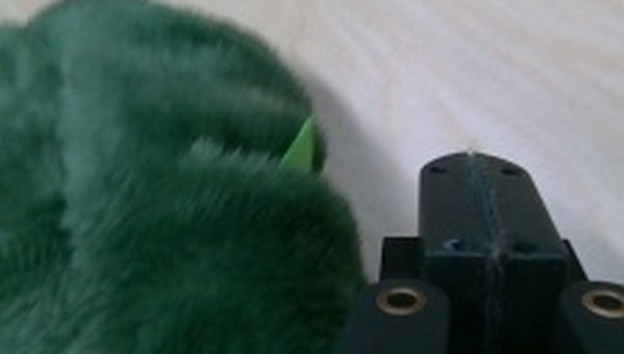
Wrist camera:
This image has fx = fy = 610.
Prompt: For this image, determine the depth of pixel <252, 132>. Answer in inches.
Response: 4.8 inches

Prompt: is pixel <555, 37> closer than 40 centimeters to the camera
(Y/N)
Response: Y

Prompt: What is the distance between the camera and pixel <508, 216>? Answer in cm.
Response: 8.1 centimeters

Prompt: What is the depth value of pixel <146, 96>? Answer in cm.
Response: 13.3 centimeters

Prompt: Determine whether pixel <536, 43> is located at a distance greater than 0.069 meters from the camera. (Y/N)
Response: Y

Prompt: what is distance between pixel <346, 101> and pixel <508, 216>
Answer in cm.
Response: 9.6 centimeters

